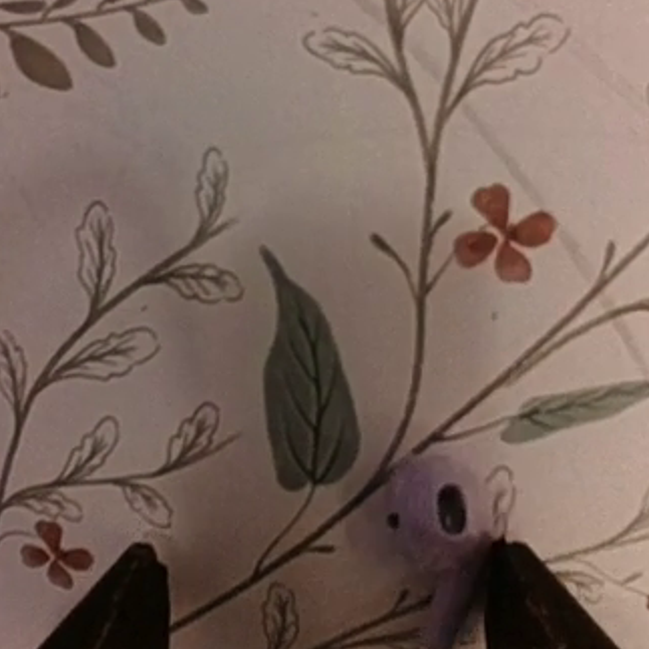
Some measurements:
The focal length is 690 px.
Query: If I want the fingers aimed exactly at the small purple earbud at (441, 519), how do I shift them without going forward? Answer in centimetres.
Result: 1.7 cm to the right, 0.7 cm up
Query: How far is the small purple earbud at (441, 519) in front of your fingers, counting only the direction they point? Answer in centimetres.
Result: Approx. 0.5 cm
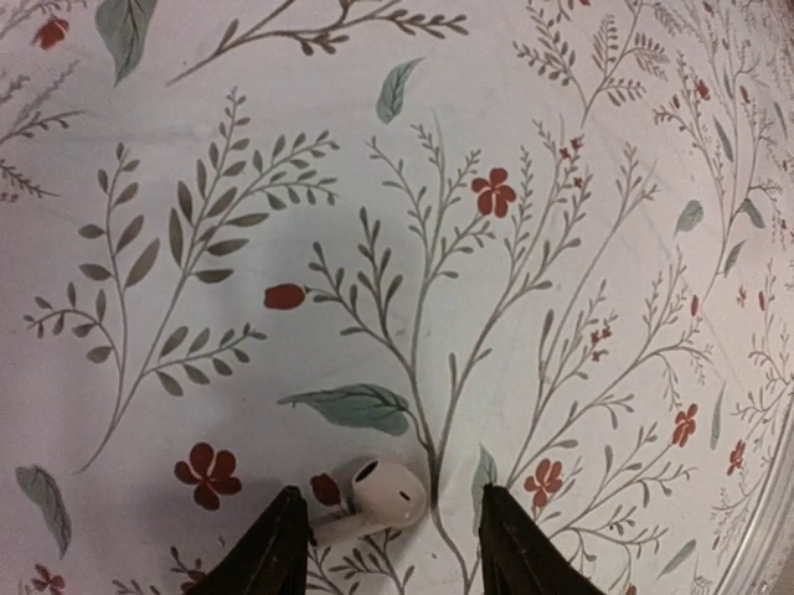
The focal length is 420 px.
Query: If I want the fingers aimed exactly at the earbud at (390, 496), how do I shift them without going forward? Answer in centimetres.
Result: 0.1 cm to the left, 0.5 cm up
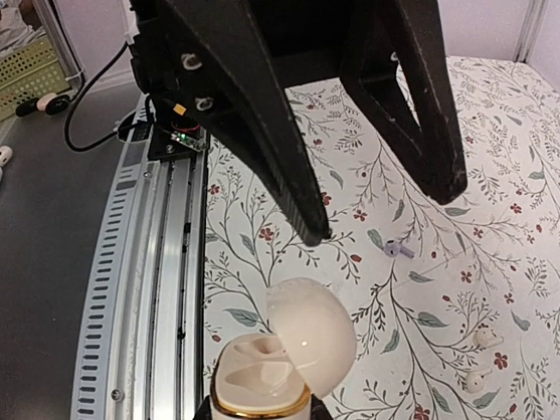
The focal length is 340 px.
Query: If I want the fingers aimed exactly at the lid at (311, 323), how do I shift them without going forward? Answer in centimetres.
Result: 1.0 cm to the right, 4.0 cm up
